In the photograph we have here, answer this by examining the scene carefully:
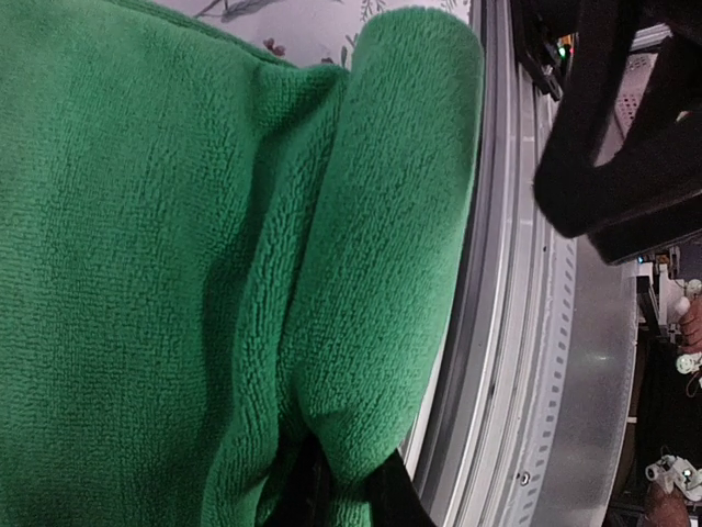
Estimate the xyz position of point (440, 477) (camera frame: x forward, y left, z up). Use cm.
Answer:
(16.2, -4.6, -10.9)

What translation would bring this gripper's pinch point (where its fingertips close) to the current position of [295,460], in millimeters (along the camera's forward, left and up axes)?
(-16, 12, 5)

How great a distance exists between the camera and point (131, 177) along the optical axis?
72mm

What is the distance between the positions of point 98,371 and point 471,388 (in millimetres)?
162

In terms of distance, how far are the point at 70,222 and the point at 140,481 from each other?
60mm

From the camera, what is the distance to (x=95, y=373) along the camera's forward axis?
6.4 centimetres

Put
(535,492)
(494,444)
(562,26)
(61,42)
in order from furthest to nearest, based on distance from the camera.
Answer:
(562,26), (535,492), (494,444), (61,42)

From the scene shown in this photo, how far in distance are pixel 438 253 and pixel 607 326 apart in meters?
0.382

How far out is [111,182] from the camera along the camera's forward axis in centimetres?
7.0

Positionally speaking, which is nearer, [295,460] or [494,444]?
[295,460]

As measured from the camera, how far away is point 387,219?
0.075 metres

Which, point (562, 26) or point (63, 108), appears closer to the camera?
point (63, 108)

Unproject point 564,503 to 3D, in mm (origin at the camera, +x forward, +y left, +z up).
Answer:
(263, -207, -234)

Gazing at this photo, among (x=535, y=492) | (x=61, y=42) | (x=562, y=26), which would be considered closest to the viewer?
(x=61, y=42)

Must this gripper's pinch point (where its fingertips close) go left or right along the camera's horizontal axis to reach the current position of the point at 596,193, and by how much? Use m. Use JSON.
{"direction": "right", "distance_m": 0.045}

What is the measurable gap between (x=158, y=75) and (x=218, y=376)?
74 mm

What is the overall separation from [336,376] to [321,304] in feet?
0.049

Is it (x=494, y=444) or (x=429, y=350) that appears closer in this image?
(x=429, y=350)

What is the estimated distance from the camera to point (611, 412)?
1.220 ft

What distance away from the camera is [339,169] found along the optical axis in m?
0.079

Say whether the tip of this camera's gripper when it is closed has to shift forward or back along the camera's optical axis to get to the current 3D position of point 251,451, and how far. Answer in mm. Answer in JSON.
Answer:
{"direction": "back", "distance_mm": 19}

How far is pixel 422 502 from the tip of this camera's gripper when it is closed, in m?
0.105

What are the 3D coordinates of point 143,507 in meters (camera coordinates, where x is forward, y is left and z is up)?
(0.065, 0.048, -0.059)

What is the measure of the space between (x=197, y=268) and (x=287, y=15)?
99mm

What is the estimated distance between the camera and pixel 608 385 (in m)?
0.350

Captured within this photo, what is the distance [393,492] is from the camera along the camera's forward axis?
63 mm

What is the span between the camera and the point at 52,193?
0.201 feet
